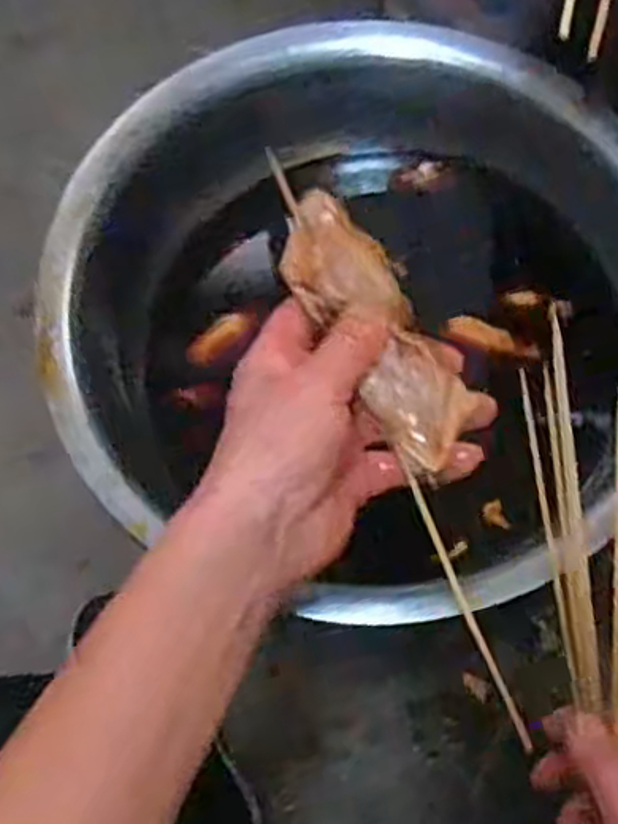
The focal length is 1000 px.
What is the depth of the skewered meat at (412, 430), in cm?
43.2
